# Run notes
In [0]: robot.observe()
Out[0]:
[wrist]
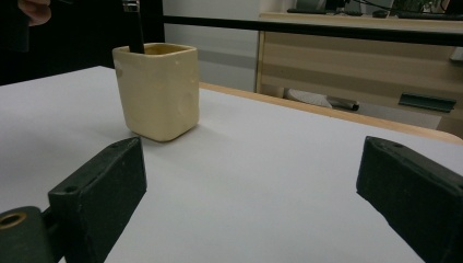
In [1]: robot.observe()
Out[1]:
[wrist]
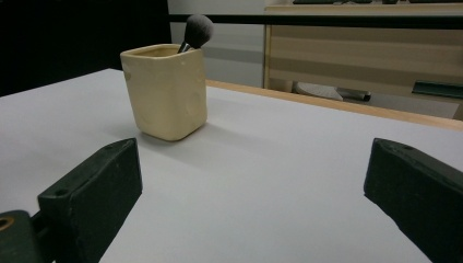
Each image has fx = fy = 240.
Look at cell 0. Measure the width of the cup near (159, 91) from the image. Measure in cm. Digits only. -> 9.7
